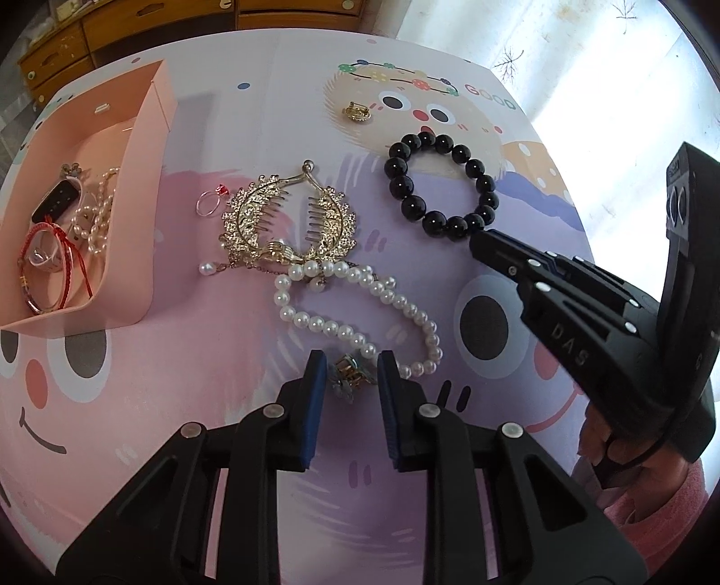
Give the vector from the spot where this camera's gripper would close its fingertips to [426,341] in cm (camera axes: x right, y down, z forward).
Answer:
(4.1, -0.2, 1.7)

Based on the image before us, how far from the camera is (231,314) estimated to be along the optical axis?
131 mm

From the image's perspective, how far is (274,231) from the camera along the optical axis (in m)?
0.148

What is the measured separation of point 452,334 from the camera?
0.154m

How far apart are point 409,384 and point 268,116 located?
0.196 m

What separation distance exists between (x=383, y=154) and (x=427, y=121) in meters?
0.071

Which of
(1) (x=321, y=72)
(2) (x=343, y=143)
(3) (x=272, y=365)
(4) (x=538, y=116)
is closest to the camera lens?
(3) (x=272, y=365)

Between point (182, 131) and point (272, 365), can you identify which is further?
point (182, 131)

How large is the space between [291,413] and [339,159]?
6.19 inches

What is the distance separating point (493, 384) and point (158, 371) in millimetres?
196

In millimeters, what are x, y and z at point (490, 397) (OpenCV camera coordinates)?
(86, 72, 148)

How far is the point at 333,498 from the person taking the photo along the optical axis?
11.3cm

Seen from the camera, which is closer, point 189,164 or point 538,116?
point 189,164

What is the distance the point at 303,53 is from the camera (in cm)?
20.9

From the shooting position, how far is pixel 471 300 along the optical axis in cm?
16.3

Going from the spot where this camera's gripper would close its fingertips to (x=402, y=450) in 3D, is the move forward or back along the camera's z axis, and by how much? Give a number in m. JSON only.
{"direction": "back", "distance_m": 0.071}

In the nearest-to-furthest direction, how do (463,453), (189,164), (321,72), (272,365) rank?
(463,453) → (272,365) → (189,164) → (321,72)

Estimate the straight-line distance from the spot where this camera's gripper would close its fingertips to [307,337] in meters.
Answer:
0.025

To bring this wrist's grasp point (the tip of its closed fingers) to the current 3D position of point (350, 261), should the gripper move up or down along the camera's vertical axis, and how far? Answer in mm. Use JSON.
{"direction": "up", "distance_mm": 47}

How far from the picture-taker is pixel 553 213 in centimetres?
21.5

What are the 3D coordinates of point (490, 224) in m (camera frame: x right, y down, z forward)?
(0.102, -0.043, 0.186)

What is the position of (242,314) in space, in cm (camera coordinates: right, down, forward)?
(-5.6, 1.6, 13.2)

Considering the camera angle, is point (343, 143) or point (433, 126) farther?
point (433, 126)

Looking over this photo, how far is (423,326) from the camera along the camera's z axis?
5.84 inches

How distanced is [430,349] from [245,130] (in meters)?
0.189

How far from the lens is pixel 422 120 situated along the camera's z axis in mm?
206

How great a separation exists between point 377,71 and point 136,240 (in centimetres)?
26.0
